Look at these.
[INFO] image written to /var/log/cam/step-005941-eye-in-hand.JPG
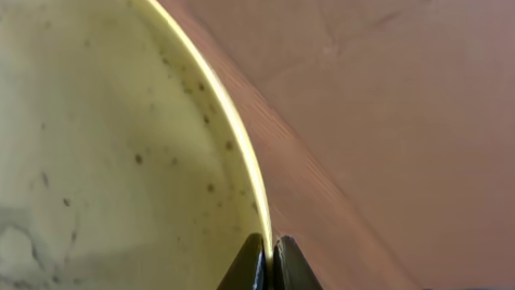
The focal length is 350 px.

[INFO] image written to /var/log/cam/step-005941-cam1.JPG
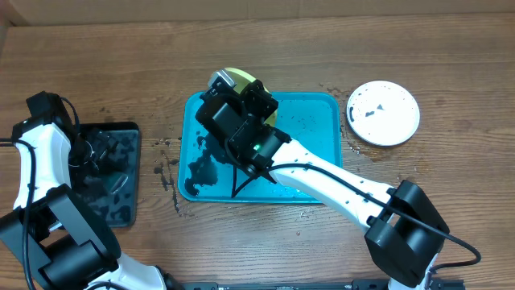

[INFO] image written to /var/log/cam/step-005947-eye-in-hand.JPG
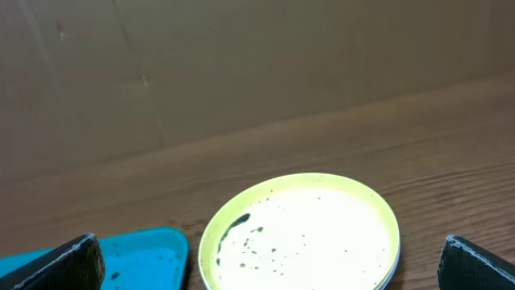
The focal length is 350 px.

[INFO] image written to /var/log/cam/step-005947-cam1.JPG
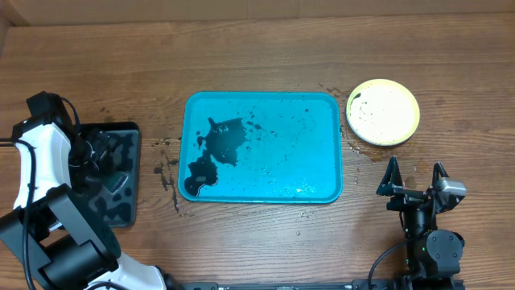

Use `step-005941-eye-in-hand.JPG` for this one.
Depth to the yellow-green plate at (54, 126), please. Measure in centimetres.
12.3
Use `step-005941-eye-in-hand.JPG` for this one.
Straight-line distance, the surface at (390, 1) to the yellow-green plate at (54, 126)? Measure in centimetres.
36.1
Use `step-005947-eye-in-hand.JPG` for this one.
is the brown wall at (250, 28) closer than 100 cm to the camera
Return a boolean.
True
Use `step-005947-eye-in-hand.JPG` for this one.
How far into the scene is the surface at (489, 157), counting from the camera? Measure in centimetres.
40.7
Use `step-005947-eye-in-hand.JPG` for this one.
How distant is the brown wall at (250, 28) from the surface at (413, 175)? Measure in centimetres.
33.2
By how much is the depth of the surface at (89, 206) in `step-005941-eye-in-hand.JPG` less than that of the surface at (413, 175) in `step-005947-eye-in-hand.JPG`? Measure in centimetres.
28.6
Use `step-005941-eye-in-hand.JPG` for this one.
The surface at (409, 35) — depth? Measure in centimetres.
39.2
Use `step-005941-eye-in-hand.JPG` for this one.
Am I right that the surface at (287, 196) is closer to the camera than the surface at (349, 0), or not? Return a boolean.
False
